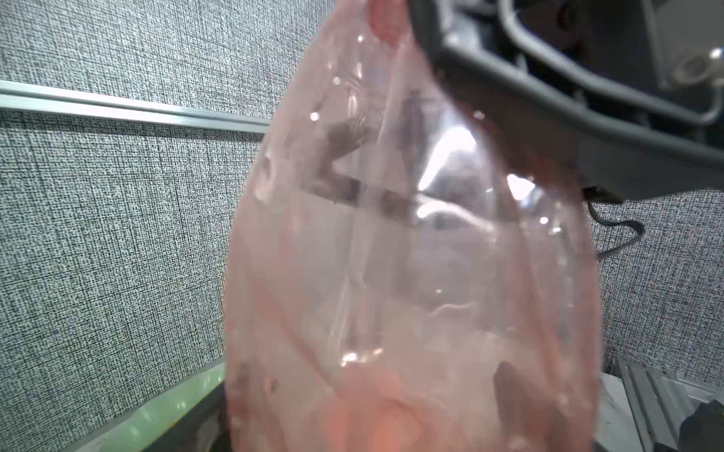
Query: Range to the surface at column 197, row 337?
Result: Somewhere near 51.6 cm.
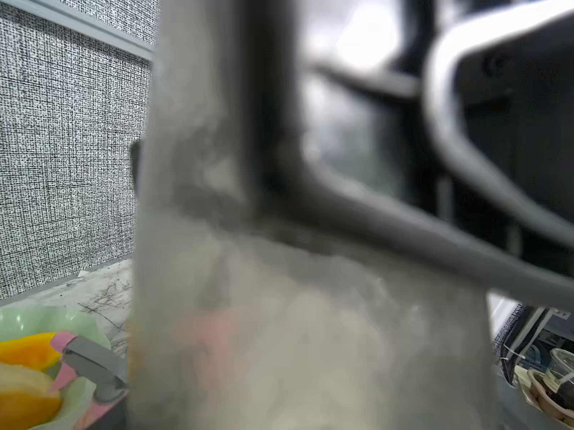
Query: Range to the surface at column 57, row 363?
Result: Somewhere near 34.7 cm.
